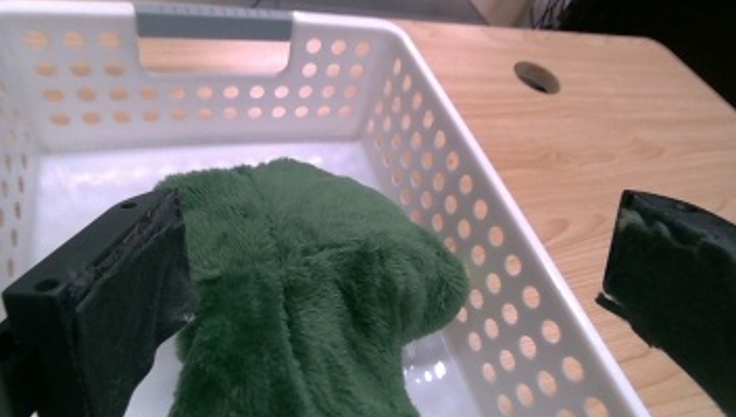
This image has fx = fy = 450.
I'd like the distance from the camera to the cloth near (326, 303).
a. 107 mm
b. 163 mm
b
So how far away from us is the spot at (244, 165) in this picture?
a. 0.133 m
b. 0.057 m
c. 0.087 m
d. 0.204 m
d
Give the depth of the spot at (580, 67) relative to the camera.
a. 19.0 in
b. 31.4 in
a
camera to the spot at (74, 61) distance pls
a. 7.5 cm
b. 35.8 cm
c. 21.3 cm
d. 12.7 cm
c
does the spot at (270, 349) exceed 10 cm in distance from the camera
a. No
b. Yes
b
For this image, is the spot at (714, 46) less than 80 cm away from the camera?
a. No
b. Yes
a
